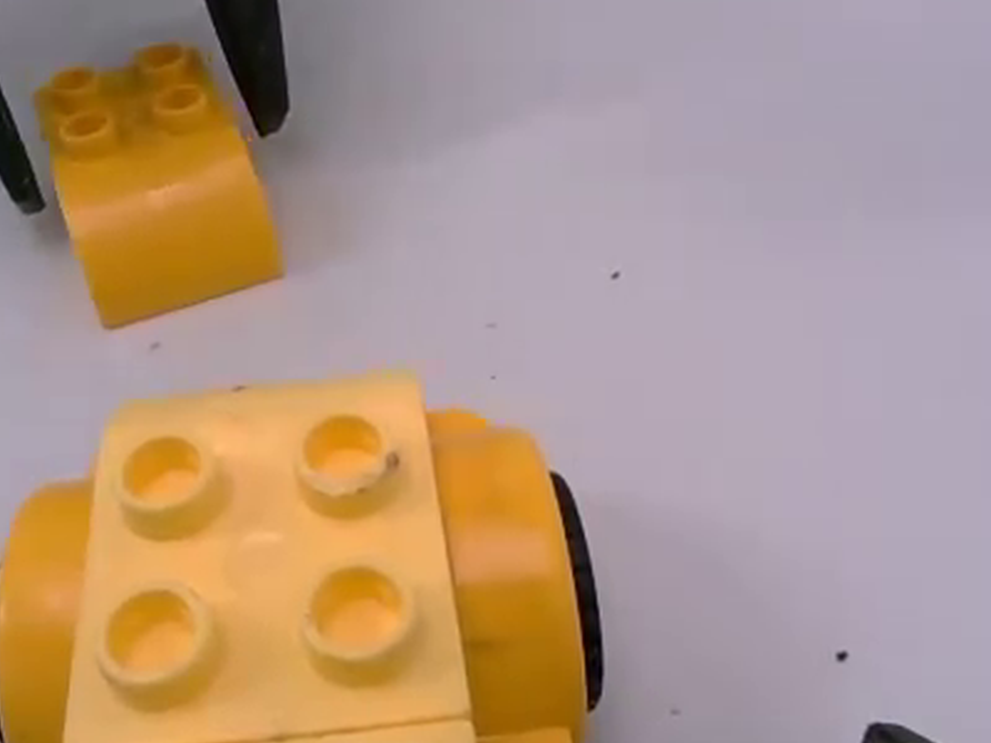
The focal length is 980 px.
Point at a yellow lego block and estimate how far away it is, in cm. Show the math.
Location: (154, 177)
Endpoints: (63, 207), (245, 150)
Size in the image = sqrt((245 - 63)**2 + (207 - 150)**2) = 191 px
Real size ~ 3.1 cm
Distance = focal length * real size / size in the image = 980 * 3.1 / 191 = 15.9 cm
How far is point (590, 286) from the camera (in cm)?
16.1
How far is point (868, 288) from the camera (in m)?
0.155
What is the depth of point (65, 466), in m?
0.147
